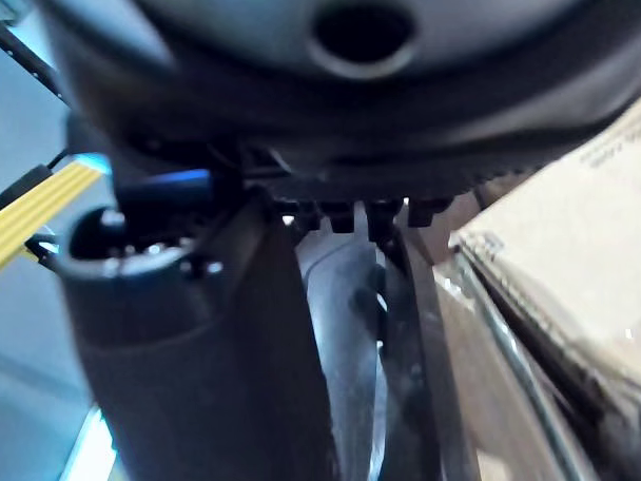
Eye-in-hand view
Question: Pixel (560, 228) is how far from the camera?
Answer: Approximately 16.0 centimeters.

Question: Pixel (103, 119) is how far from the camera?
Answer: Approximately 5.4 centimeters.

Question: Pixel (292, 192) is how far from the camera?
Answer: Approximately 6.6 centimeters.

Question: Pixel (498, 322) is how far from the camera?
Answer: Approximately 15.0 centimeters.

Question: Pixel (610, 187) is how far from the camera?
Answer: Approximately 15.7 centimeters.

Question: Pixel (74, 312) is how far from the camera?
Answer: Approximately 4.6 centimeters.

